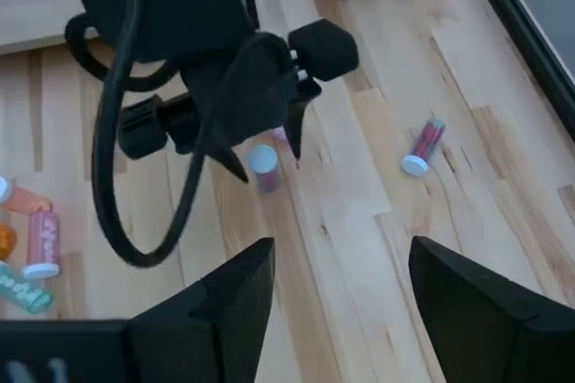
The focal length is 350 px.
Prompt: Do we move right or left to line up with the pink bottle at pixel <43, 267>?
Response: Left.

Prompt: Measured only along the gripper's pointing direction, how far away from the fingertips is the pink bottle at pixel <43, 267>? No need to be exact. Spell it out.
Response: One hundred seventy-six millimetres.

